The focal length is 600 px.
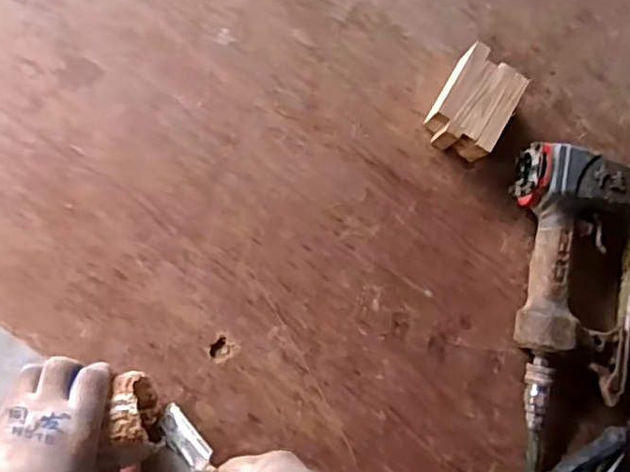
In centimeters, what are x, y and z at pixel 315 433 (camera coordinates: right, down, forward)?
(0.0, 18.1, 54.4)

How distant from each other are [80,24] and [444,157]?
36.8 centimetres

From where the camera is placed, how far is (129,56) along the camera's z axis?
564 mm

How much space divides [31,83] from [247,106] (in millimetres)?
195

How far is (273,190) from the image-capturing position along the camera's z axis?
0.568m

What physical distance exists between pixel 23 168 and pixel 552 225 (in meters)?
0.485

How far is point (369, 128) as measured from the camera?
58.7cm

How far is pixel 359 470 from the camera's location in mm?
544

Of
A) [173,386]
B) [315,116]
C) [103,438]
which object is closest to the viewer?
[103,438]

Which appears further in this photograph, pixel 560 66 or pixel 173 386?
pixel 560 66

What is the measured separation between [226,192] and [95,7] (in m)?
0.212

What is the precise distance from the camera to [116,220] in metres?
0.542

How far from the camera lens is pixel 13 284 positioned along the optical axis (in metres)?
0.520

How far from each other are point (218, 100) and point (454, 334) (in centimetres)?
31.9

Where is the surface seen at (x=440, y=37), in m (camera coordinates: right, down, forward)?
(0.126, -0.199, 0.607)

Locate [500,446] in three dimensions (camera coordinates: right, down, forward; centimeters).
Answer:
(17.8, 20.2, 56.8)

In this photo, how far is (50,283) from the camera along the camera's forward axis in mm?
525

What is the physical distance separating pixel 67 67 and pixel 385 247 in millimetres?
339

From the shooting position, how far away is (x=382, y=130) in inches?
23.23

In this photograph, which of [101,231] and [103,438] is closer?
[103,438]

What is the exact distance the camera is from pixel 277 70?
0.583 meters

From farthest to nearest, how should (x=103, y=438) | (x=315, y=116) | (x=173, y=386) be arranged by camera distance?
1. (x=315, y=116)
2. (x=173, y=386)
3. (x=103, y=438)

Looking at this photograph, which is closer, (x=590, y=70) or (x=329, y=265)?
(x=329, y=265)
